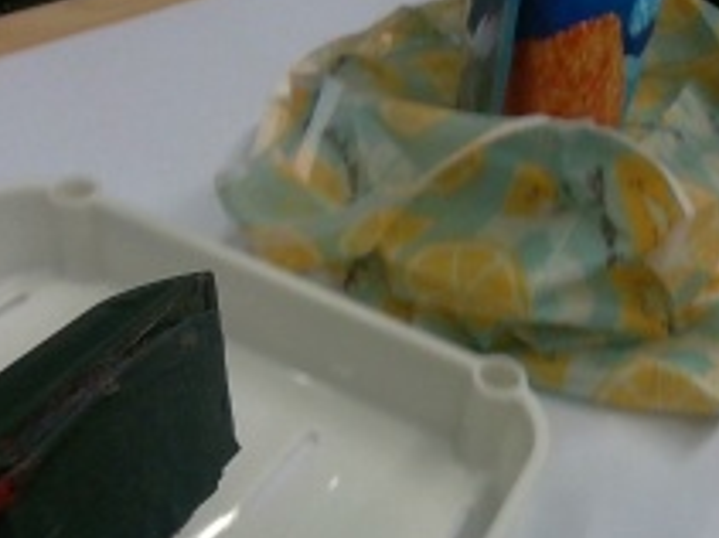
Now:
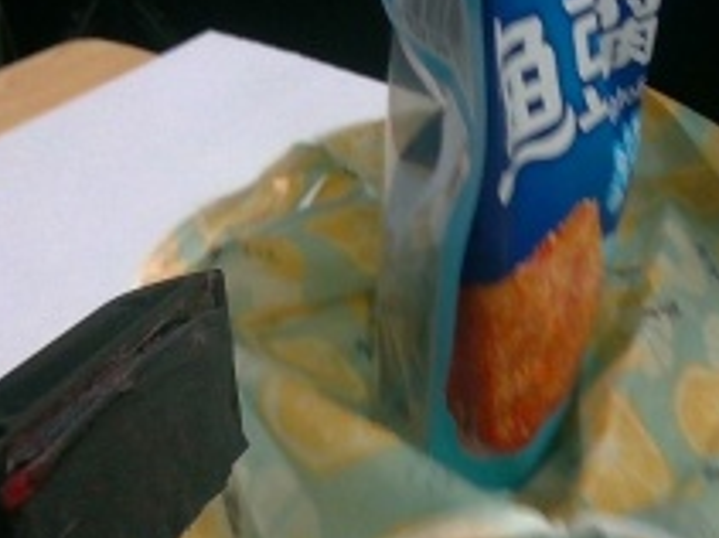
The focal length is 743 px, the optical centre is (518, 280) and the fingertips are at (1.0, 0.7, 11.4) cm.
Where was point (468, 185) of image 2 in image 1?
out of view
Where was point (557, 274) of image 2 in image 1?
[586, 56]
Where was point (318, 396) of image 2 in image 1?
[418, 103]
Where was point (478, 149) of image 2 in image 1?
out of view
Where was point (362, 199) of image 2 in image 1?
[449, 46]
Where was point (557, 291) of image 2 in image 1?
[585, 71]
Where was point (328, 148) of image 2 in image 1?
[425, 12]
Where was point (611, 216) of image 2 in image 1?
[632, 40]
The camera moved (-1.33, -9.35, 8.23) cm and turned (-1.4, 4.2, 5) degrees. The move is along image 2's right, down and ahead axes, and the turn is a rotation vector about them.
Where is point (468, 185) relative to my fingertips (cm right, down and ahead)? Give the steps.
Match in image 1: out of view, so can't triangulate
Depth ≈ 16.9 cm
Right of the camera = (x − centre x) × depth ÷ focal length = (468 − 518) × 16.9 ÷ 743 = -1.1 cm
Down from the camera = (y − centre y) × depth ÷ focal length = (185 − 280) × 16.9 ÷ 743 = -2.2 cm
From the fingertips = (right, down, depth) − fingertips = (-1.1, -2.2, 16.9) − (1.0, 0.7, 11.4) = (-2.1, -2.9, 5.5) cm
Between the fingers? no
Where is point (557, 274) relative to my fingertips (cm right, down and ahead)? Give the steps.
Match in image 1: (586, 56)
Lens distortion: small
Without the rotation = (586, 56) rotated by (1.4, -4.2, -5) degrees = (511, 34)
Parallax in y = 34 − 274 = -240 px
Pixels from centre = 34 − 280 = -246 px
Depth = (focal length × move down − pixels from centre × move ahead) ÷ parallax = (743 × (-9.35) − (-246) × 8.23) ÷ (-240) = (-6947.05 − (-2024.58)) ÷ (-240) = -4922.47 ÷ (-240) = 20.5 cm
Right of the camera = (x − centre x) × depth ÷ focal length = (557 − 518) × 20.5 ÷ 743 = 1.1 cm
Down from the camera = (y − centre y) × depth ÷ focal length = (274 − 280) × 20.5 ÷ 743 = -0.2 cm
From the fingertips = (right, down, depth) − fingertips = (1.1, -0.2, 20.5) − (1.0, 0.7, 11.4) = (0.1, -0.9, 9.1) cm
Between the fingers? no
